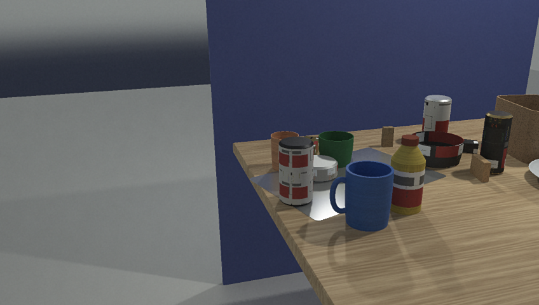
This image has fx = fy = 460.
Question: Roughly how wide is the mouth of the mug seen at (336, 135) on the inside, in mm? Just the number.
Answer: 78

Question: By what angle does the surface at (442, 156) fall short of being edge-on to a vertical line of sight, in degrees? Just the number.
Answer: 5

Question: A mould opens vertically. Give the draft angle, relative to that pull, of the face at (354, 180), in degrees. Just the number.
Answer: 0

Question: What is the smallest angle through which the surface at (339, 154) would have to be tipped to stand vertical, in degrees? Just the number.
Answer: 5

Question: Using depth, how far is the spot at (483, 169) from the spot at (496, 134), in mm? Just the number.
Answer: 84

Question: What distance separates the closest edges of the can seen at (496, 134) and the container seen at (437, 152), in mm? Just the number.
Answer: 38

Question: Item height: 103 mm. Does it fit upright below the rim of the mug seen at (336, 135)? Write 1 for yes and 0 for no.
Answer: 0

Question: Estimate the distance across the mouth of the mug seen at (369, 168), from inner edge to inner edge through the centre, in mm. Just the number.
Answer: 72

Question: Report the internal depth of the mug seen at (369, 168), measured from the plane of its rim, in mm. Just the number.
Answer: 95

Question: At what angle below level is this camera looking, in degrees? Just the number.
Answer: 20

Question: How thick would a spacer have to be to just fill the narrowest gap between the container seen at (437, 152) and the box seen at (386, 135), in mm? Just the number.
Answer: 66

